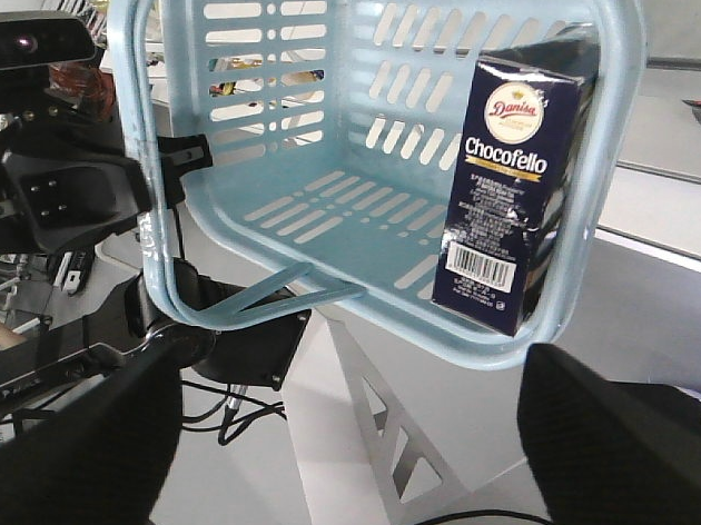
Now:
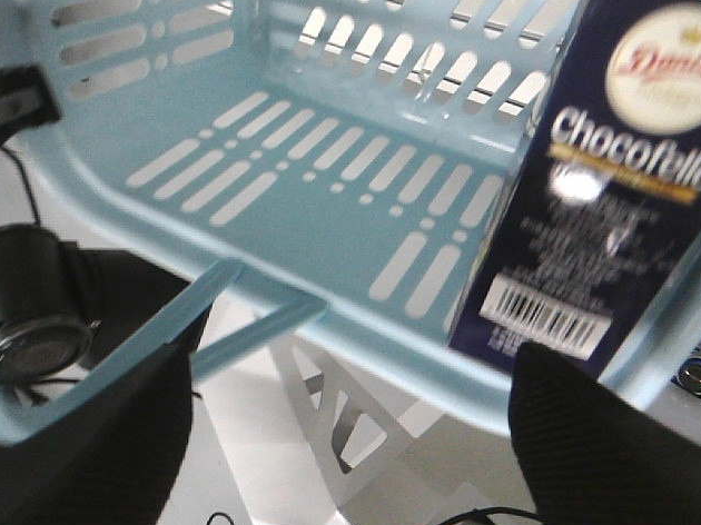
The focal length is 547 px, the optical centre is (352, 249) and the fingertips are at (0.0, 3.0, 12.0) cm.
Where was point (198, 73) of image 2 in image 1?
[297, 156]
